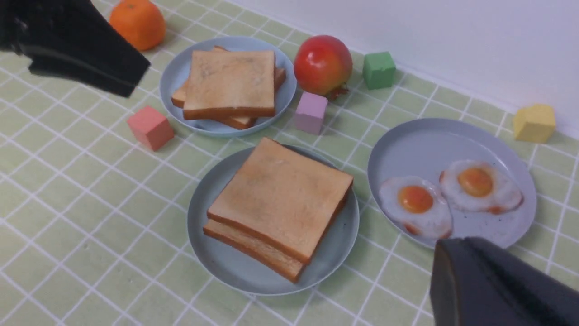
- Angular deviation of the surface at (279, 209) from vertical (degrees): 87
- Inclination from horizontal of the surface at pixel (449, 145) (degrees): 3
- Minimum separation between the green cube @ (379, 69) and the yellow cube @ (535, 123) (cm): 16.0
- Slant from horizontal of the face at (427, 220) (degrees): 7
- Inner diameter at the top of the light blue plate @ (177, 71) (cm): 17.5
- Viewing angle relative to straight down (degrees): 36
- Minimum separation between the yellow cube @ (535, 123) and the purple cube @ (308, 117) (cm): 23.7
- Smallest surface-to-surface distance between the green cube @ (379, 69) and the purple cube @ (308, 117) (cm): 8.4
